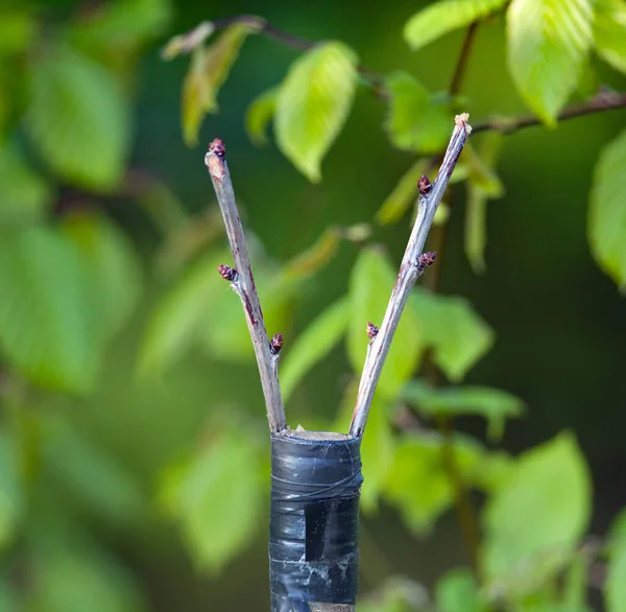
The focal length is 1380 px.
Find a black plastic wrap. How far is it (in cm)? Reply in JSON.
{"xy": [313, 520], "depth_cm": 39.6}
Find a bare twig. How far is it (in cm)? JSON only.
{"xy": [406, 277], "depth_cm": 39.1}
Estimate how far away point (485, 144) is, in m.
0.58
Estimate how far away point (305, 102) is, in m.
0.57
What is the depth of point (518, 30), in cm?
51.1
